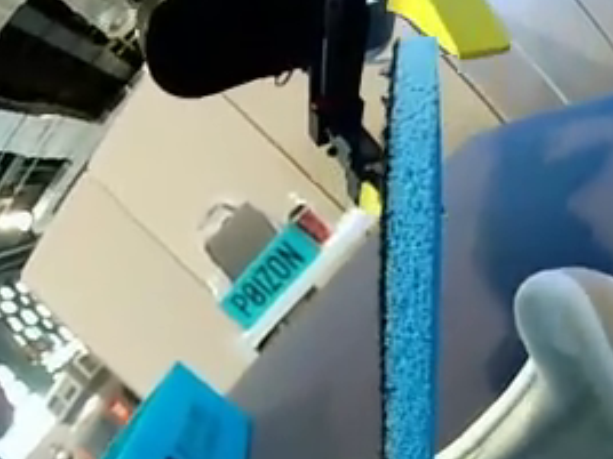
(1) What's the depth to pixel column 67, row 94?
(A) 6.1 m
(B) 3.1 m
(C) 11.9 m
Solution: (A) 6.1 m
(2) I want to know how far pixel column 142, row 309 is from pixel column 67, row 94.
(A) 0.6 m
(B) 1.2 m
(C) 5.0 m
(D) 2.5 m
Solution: (C) 5.0 m
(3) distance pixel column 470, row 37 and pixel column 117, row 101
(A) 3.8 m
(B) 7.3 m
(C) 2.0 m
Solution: (B) 7.3 m
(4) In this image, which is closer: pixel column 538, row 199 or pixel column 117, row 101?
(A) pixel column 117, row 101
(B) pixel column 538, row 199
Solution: (B) pixel column 538, row 199
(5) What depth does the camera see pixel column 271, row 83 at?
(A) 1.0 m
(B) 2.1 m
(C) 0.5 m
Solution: (B) 2.1 m
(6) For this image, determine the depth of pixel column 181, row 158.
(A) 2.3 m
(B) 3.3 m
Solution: (A) 2.3 m
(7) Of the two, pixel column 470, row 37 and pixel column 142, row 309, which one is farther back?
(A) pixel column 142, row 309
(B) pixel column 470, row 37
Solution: (A) pixel column 142, row 309
